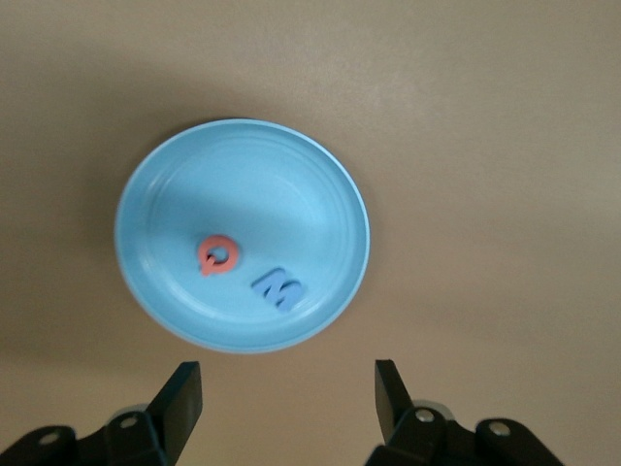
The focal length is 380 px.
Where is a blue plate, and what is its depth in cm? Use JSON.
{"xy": [253, 183], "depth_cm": 30.0}
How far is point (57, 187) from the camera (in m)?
0.290
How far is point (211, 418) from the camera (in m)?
0.385
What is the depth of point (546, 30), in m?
0.282
